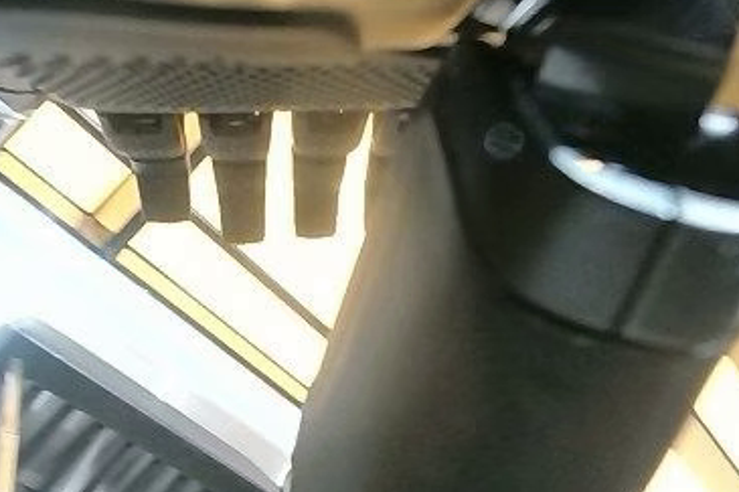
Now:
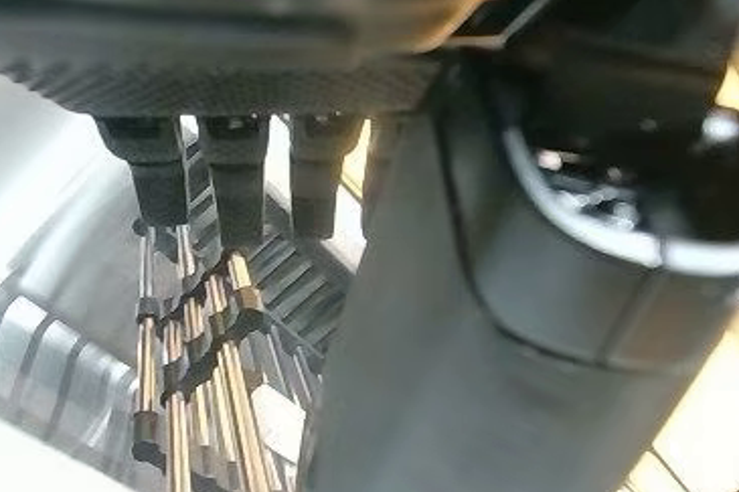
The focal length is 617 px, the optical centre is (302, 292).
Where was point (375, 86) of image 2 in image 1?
on the gripper
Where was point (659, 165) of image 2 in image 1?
on the gripper
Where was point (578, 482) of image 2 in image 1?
on the gripper
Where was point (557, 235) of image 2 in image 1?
moved
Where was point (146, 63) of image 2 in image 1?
on the gripper
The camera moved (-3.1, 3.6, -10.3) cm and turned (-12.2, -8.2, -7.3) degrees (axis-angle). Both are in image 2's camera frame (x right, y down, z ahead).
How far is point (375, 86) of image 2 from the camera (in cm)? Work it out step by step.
Match in image 1: it moves with the camera, so can't triangulate
Estimated depth ≈ 7.7 cm
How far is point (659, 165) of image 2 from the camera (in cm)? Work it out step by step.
Match in image 1: it moves with the camera, so can't triangulate
Estimated depth ≈ 5.6 cm
